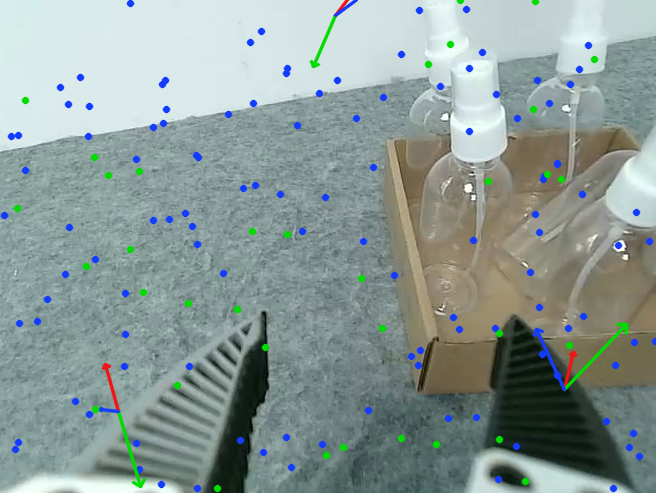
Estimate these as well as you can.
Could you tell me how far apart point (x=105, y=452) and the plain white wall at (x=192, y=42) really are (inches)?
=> 20.0
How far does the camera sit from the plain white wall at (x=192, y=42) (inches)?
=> 20.2
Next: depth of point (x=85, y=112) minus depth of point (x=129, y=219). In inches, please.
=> 4.5
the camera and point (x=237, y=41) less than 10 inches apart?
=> no
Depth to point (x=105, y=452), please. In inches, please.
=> 3.1
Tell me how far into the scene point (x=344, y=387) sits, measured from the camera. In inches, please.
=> 11.8
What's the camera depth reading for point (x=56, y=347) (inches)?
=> 13.4
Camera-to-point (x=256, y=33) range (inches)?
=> 20.5
